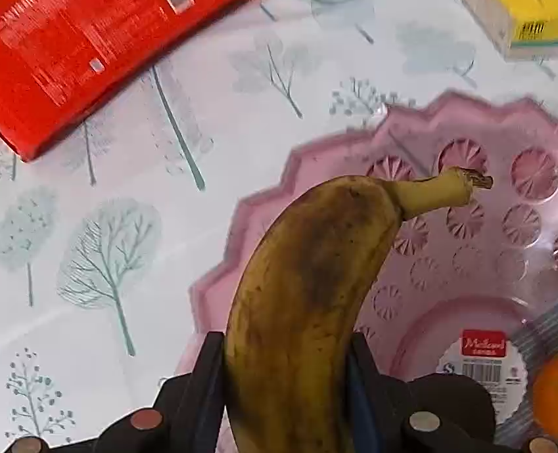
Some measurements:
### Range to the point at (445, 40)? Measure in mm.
Approx. 307mm.

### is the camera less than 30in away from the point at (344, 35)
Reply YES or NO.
YES.

